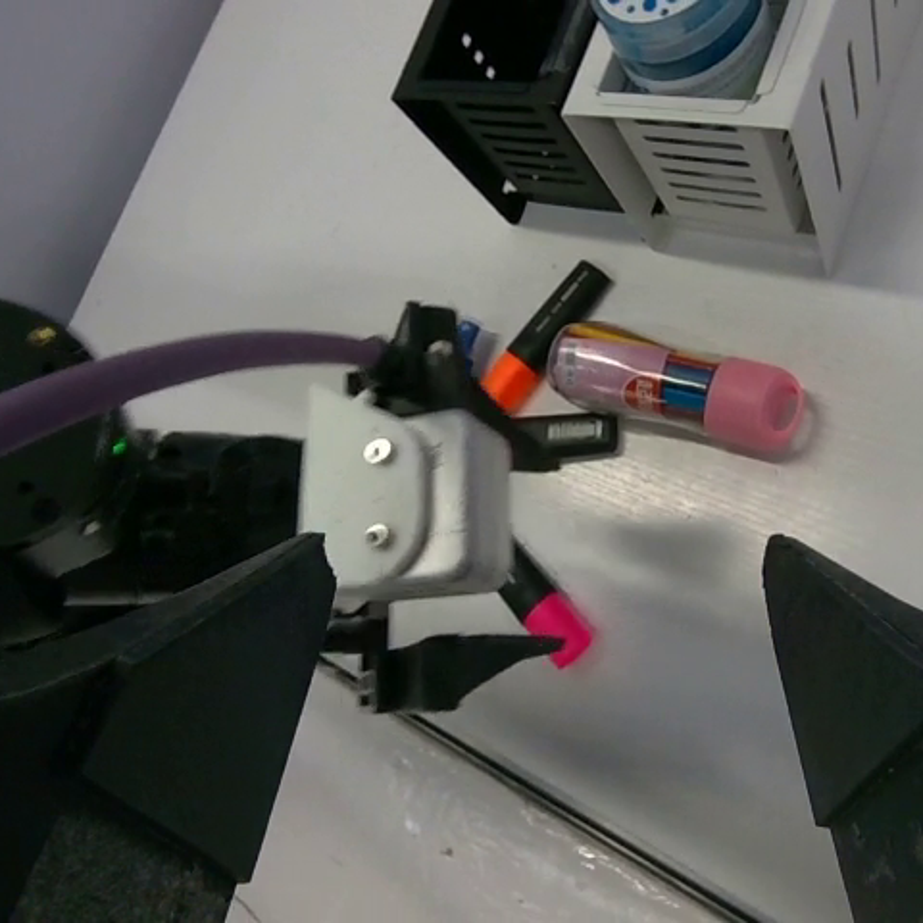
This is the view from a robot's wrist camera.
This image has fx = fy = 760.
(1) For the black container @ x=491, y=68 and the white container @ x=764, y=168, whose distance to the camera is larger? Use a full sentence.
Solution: Comparing the black container @ x=491, y=68 with the white container @ x=764, y=168, the object at greater depth is the black container.
